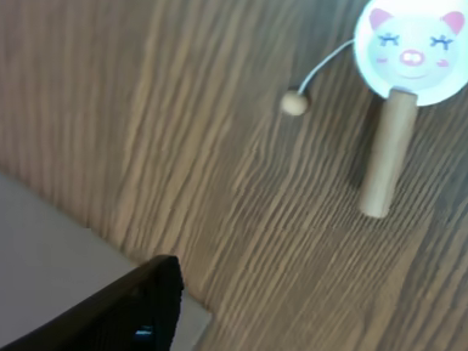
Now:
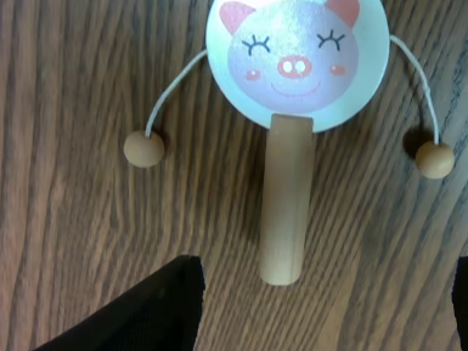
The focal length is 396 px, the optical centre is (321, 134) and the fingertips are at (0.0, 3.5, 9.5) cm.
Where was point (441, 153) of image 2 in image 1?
out of view
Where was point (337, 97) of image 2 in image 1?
[438, 83]
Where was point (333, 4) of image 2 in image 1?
[447, 18]
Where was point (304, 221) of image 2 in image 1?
[398, 172]
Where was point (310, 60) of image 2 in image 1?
[424, 54]
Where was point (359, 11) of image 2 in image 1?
[464, 25]
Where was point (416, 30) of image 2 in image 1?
out of view
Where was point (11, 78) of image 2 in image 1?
[218, 45]
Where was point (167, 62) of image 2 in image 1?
[322, 46]
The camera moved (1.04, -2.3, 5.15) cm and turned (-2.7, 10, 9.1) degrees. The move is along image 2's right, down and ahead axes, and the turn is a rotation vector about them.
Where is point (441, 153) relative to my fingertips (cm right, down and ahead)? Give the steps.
In image 1: out of view, so can't triangulate
Estimated depth: about 12.0 cm
Right of the camera = (x - centre x) * depth / focal length = (441 - 321) * 12.0 / 396 = 3.6 cm
Down from the camera = (y - centre y) * depth / focal length = (153 - 134) * 12.0 / 396 = 0.6 cm
Offset = (right, down, depth) - fingertips = (3.6, 0.6, 12.0) - (0.0, 3.5, 9.5) = (3.6, -2.9, 2.5) cm
Between the fingers? no
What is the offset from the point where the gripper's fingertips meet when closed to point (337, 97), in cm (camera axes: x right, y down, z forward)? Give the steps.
In image 1: (438, 83)
Lens distortion: small
Without the rotation = (438, 83) rotated by (2.7, -10, -9.1) degrees = (356, 54)
Disparity in y = 54 - 97 = -43 px
Pixels from centre = 54 - 134 = -80 px
Depth = (focal length * move down - pixels from centre * move ahead) / disparity = (396 * (-2.3) - (-80) * 5.15) / (-43) = (-910.8 - (-412)) / (-43) = -498.8 / (-43) = 11.6 cm
Right of the camera = (x - centre x) * depth / focal length = (337 - 321) * 11.6 / 396 = 0.5 cm
Down from the camera = (y - centre y) * depth / focal length = (97 - 134) * 11.6 / 396 = -1.1 cm
Offset = (right, down, depth) - fingertips = (0.5, -1.1, 11.6) - (0.0, 3.5, 9.5) = (0.5, -4.6, 2.1) cm
Between the fingers? no
